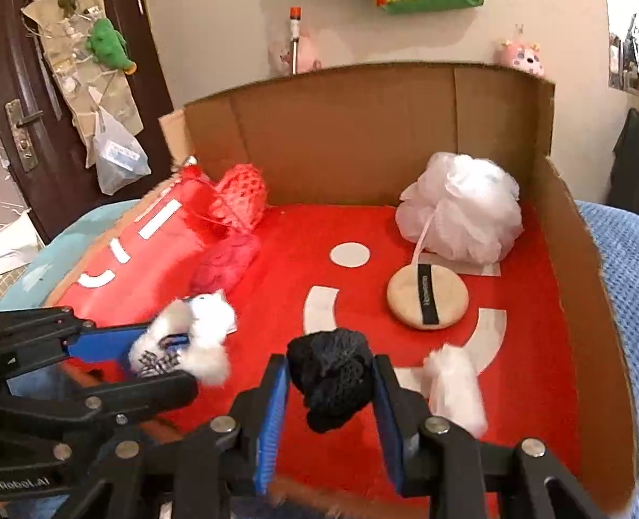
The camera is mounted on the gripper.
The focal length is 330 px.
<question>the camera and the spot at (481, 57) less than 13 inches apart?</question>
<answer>nope</answer>
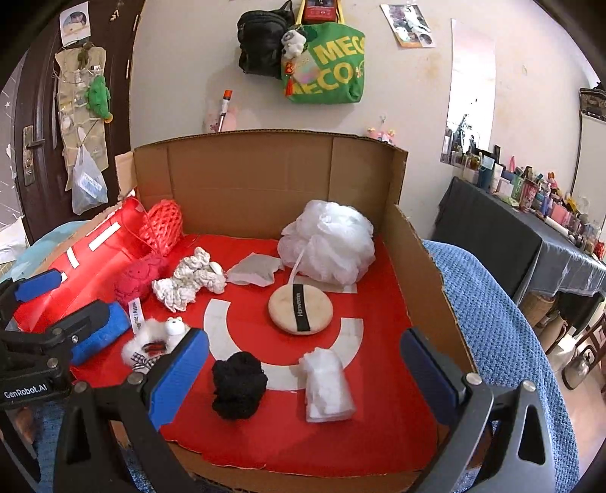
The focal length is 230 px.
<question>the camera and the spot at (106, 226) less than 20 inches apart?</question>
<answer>yep</answer>
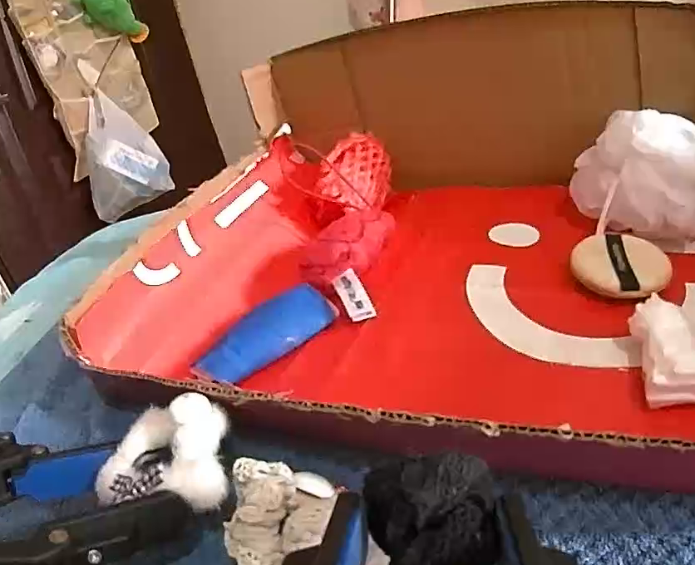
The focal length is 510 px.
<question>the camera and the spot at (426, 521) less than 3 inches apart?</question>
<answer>nope</answer>
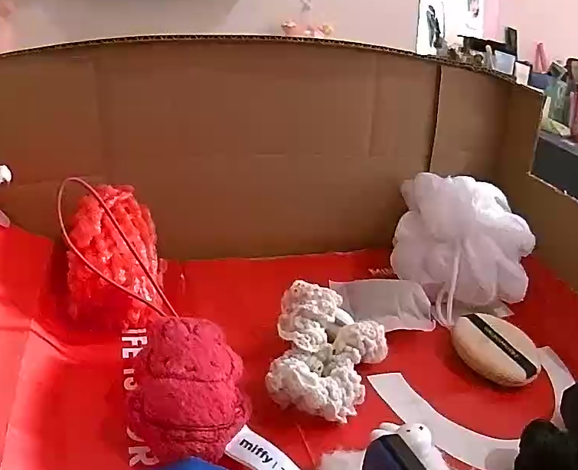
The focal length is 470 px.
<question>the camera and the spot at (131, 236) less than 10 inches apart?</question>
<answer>yep</answer>
